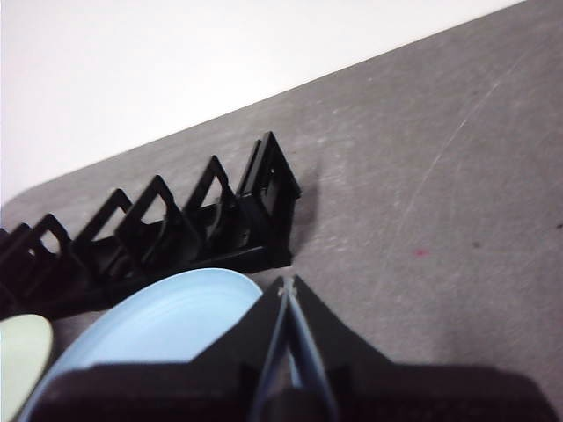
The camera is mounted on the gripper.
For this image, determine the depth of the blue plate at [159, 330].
13.5 in
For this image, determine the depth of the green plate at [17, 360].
15.3 in
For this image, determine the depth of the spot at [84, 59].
30.8 in
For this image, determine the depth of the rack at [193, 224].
13.4 in
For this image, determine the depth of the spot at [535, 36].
19.9 in
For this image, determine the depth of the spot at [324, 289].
11.9 in
